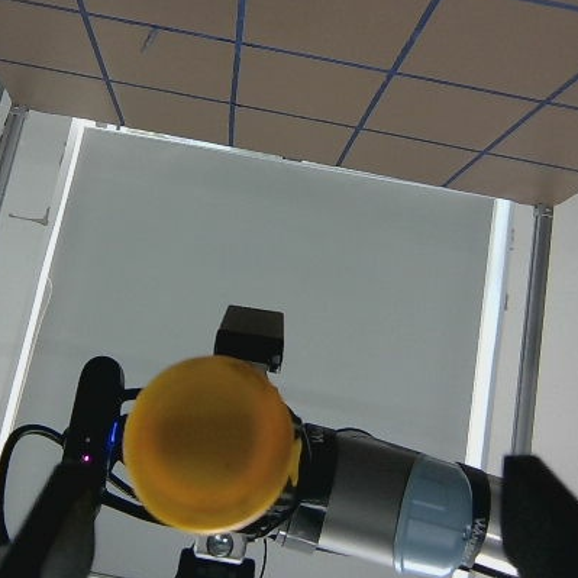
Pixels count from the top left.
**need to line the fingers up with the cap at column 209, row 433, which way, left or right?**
Left!

